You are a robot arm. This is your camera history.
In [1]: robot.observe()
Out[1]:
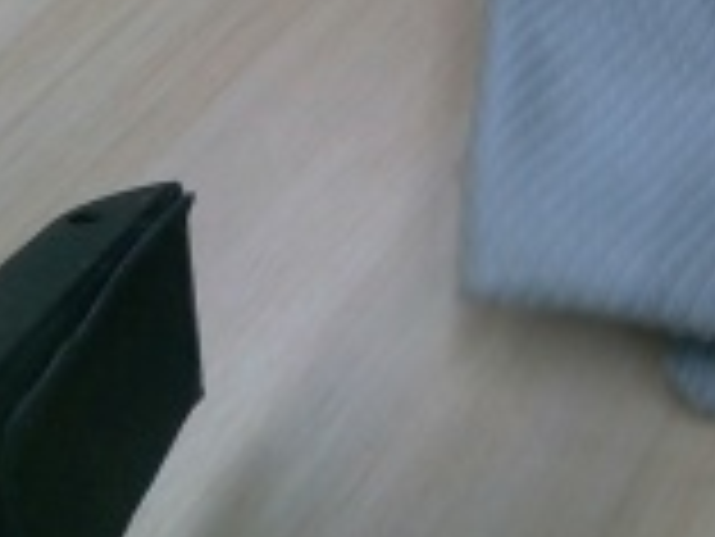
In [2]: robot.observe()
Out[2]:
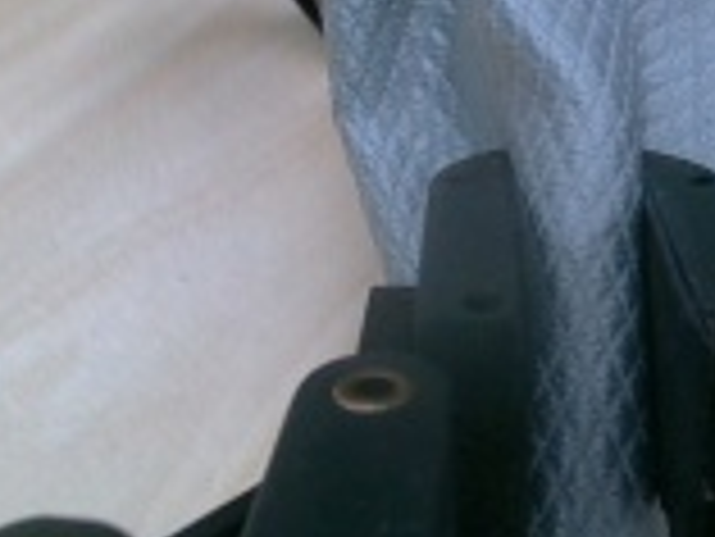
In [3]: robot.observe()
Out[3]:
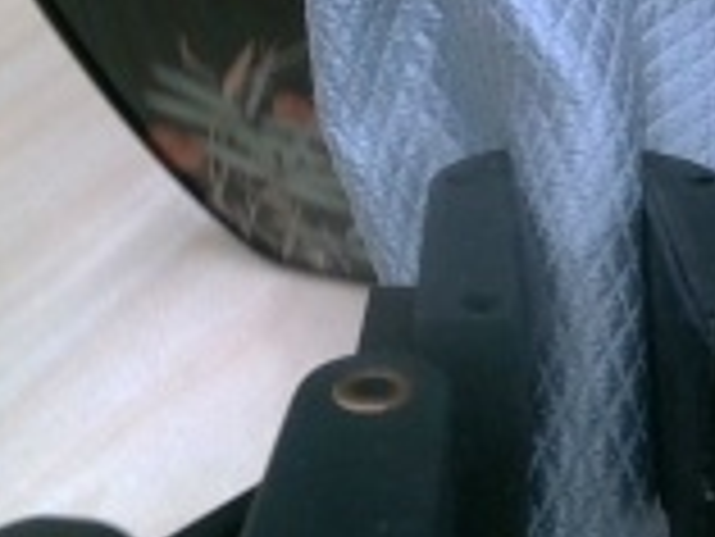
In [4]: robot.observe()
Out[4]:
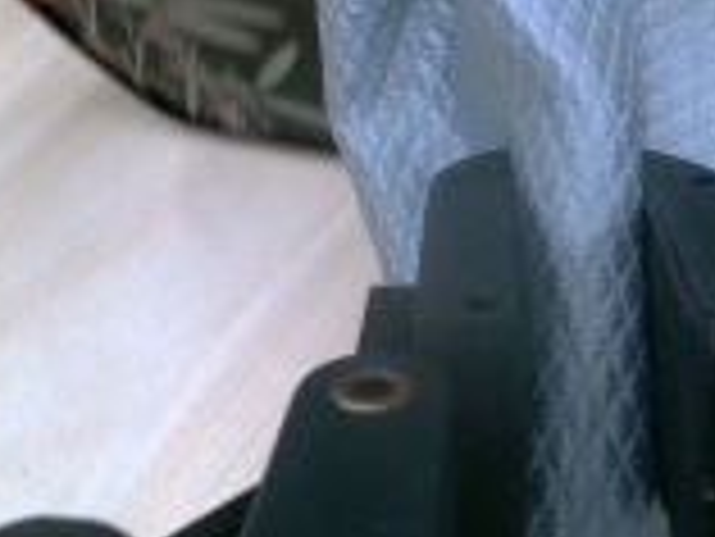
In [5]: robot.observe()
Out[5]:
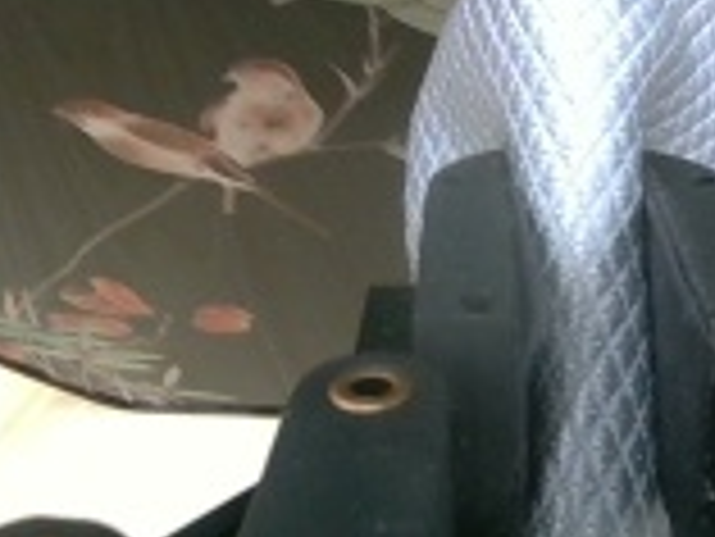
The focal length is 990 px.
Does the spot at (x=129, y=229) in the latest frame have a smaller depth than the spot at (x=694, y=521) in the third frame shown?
nope
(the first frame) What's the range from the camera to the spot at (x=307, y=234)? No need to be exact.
147 mm
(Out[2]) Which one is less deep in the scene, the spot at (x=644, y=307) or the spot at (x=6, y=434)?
the spot at (x=644, y=307)
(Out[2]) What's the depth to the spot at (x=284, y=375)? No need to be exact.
187 mm
